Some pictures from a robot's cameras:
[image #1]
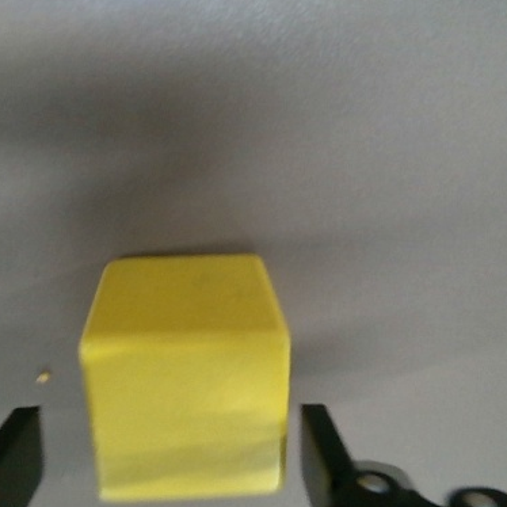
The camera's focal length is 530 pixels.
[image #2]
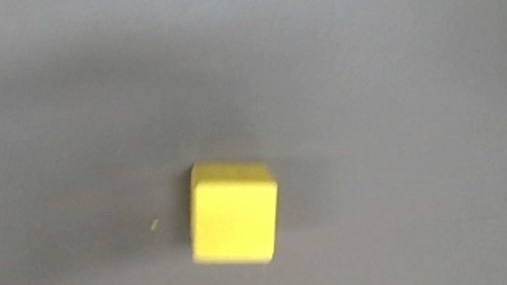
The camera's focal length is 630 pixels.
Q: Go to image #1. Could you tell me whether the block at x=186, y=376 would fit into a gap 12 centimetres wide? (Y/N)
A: Y.
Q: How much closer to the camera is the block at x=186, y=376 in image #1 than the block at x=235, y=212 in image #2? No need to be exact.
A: 26 centimetres.
